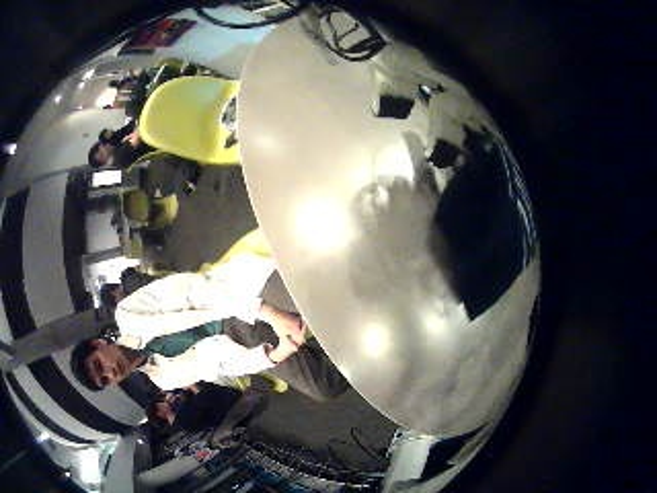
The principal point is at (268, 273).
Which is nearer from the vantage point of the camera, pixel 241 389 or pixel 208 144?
pixel 208 144

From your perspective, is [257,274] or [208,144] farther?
[208,144]

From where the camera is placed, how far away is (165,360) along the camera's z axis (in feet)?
1.548

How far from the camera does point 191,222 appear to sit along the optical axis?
6.262 ft

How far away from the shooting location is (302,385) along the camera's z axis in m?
0.458

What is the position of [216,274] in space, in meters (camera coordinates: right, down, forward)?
(-0.190, 0.003, 0.561)

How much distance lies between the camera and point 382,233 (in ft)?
0.346

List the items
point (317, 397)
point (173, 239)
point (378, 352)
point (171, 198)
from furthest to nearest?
1. point (173, 239)
2. point (171, 198)
3. point (317, 397)
4. point (378, 352)

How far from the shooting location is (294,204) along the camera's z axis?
148 millimetres

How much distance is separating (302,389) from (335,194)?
594 mm

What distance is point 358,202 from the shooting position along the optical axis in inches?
4.39

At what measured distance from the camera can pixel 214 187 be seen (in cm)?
145.7

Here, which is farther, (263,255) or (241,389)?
(241,389)

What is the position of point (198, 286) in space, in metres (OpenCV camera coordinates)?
(-0.237, 0.045, 0.500)

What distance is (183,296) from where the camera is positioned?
490 mm

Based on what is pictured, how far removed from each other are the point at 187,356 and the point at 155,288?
288 millimetres

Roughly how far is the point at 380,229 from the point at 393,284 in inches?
1.90

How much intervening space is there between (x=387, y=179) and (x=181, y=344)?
26.55 inches

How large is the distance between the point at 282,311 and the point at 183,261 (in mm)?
2364

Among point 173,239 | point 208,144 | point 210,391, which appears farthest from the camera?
point 173,239

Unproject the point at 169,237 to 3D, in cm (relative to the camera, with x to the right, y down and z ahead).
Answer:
(-186.6, -69.1, 258.8)

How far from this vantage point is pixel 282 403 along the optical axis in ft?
4.733

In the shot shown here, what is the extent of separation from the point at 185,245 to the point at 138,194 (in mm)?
1085
